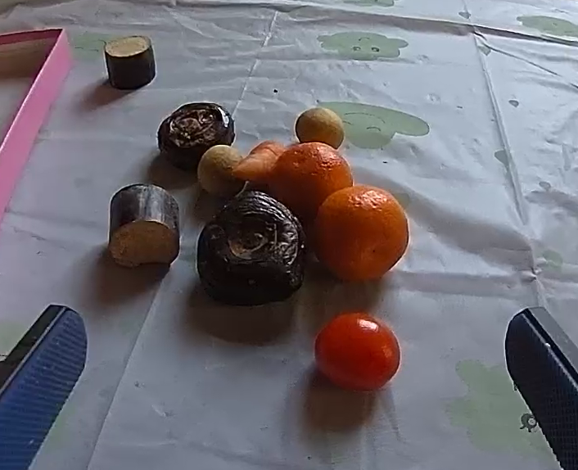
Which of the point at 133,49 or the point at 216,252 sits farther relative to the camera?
the point at 133,49

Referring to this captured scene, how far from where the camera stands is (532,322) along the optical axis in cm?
10.1

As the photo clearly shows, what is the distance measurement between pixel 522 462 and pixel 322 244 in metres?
0.12

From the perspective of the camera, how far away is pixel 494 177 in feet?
0.86

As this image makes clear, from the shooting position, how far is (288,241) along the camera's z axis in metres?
0.20

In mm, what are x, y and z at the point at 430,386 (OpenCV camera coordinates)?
(54, 60, 185)

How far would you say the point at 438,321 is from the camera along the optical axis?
0.673 ft

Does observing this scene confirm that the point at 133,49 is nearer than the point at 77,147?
No

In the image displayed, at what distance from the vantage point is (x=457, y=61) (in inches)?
13.63

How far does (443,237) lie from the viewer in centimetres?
23.7

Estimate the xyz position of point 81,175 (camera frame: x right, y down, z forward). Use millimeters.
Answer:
(-118, -31, 269)

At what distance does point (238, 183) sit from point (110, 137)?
0.10m

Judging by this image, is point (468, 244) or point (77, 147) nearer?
point (468, 244)

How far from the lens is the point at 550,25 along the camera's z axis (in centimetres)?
39.2

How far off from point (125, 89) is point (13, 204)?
0.12 m

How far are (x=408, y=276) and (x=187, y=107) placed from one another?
0.15m

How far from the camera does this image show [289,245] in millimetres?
205

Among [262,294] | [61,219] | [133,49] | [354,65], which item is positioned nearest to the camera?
[262,294]

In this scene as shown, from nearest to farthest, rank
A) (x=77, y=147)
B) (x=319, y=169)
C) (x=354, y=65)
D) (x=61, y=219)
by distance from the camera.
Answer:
(x=319, y=169), (x=61, y=219), (x=77, y=147), (x=354, y=65)

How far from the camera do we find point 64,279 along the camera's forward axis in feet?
0.72

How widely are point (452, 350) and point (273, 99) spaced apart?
198 mm

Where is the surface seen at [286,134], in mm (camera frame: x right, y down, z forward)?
(-2, -59, 294)

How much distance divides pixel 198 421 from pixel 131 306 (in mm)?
62
